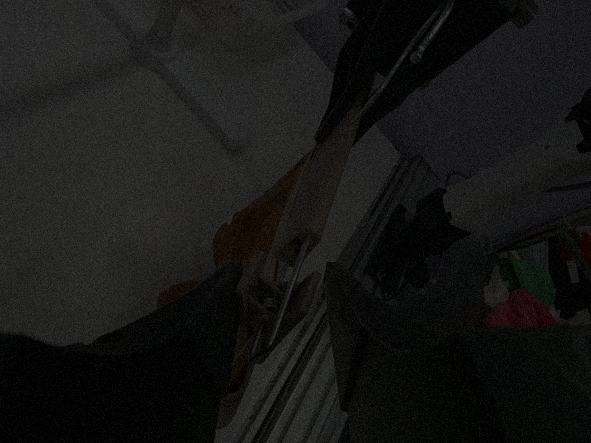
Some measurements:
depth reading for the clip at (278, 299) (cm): 14.3
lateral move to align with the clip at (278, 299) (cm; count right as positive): -0.2
